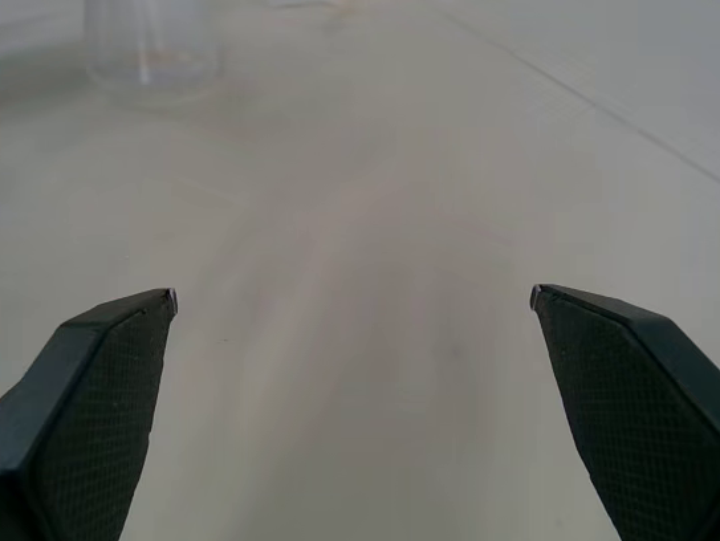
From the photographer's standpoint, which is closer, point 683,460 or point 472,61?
point 683,460

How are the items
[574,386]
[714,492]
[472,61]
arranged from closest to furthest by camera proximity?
[714,492] → [574,386] → [472,61]

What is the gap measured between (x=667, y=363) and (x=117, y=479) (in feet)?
0.25

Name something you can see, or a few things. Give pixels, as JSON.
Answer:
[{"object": "bottle", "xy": [150, 25]}]

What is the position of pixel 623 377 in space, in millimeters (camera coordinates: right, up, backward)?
(37, -15, -74)

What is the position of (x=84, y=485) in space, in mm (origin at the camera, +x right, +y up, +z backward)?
(-34, -27, -63)

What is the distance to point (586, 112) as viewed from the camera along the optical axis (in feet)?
1.23

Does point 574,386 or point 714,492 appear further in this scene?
point 574,386

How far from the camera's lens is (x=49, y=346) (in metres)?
0.07

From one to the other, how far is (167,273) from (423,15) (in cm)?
35.0

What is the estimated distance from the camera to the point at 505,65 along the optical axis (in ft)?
1.35

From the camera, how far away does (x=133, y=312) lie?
8.0 cm

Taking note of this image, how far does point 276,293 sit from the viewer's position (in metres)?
0.22

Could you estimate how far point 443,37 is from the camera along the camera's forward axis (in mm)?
434

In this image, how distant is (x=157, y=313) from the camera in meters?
0.09

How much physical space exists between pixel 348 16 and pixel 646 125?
246 mm

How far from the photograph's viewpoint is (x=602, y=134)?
35.5 centimetres

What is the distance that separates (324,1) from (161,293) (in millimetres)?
426
